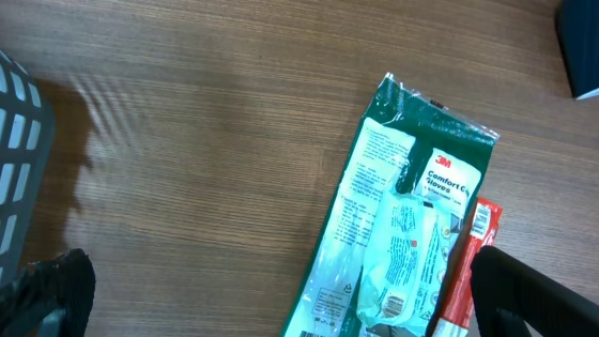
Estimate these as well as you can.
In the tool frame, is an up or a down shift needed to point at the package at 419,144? down
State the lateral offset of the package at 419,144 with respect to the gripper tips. 122 mm right
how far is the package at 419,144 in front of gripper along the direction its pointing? ~223 mm
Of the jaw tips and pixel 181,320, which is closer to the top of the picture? the jaw tips
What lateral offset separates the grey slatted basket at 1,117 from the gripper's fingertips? 171 mm left
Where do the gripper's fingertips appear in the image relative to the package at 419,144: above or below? below
